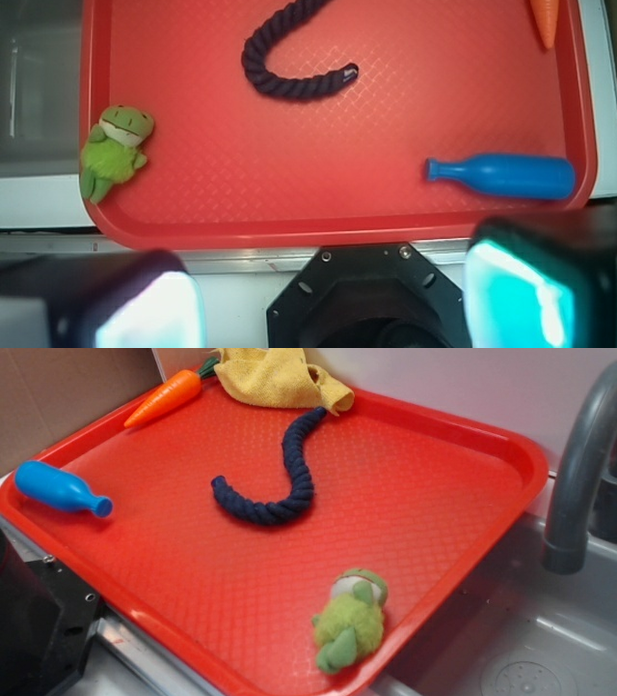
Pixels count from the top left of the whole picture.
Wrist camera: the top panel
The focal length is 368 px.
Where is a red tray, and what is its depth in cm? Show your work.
Location: (445, 203)
Opposite edges: (81, 75), (583, 47)
Size in pixels = √((583 - 81)² + (75 - 47)²) = 503 px
Real size ≈ 42.3 cm
Distance = focal length × real size / size in pixels = 368 × 42.3 / 503 = 30.9 cm
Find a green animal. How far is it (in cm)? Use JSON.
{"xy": [114, 149], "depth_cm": 26.7}
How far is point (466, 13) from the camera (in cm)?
31.4
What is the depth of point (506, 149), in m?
0.307
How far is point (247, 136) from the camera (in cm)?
29.8
